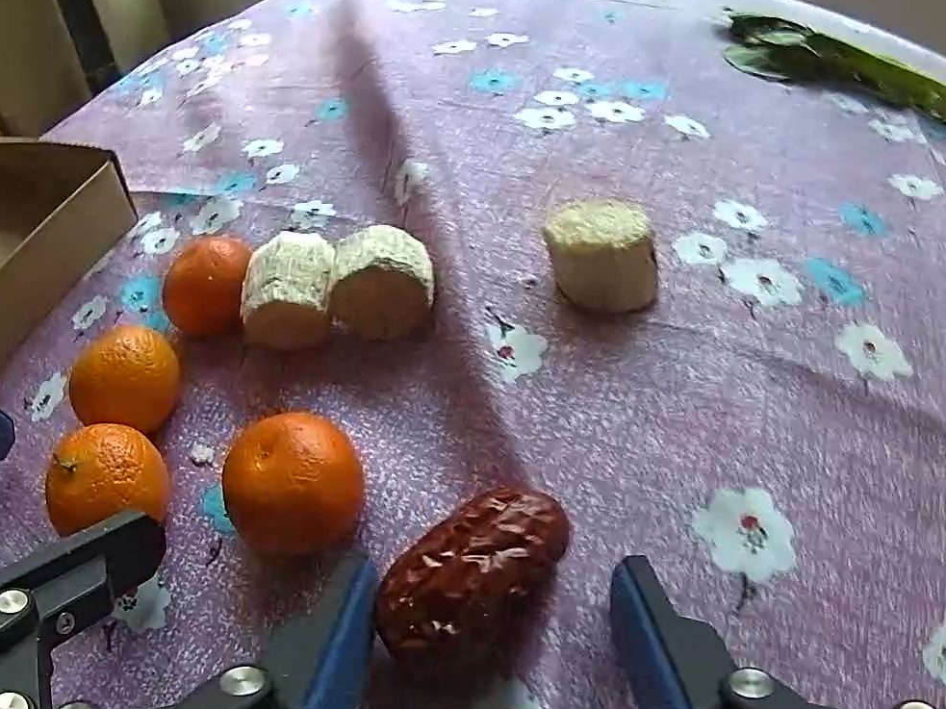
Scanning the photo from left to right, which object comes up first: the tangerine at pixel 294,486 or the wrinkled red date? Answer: the tangerine
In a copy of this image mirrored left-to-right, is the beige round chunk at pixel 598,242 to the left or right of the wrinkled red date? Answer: left
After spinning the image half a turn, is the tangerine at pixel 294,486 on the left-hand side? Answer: no
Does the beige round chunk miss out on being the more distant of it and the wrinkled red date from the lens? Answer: no
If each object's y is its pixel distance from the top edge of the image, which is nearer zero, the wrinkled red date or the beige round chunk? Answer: the beige round chunk
